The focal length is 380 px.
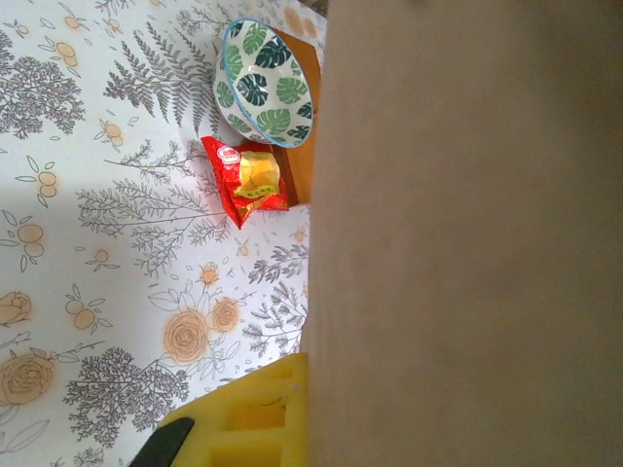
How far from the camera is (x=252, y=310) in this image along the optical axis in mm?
358

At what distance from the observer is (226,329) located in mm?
329

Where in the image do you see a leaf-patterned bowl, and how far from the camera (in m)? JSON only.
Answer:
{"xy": [267, 84], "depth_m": 0.407}

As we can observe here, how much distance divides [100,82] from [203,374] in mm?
237

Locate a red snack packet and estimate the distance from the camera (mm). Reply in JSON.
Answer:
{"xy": [247, 180], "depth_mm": 354}

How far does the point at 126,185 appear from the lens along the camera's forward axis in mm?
280

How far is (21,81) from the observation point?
0.237m

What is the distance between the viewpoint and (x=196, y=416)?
0.210 feet

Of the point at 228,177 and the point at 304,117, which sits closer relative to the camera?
the point at 228,177

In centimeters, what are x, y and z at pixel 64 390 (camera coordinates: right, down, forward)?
(-15.0, 9.4, 22.5)

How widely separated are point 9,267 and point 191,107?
0.197m

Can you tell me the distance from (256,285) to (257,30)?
24.5 centimetres

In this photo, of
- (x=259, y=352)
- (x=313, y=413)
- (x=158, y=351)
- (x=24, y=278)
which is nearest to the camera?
(x=313, y=413)

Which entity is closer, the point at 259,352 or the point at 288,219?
the point at 259,352

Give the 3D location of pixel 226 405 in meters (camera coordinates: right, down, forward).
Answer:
(-0.016, 0.032, 0.070)

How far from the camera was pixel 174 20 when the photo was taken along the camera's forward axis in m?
0.347

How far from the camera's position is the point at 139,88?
30.4cm

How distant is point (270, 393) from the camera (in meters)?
0.072

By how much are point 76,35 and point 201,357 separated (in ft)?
0.847
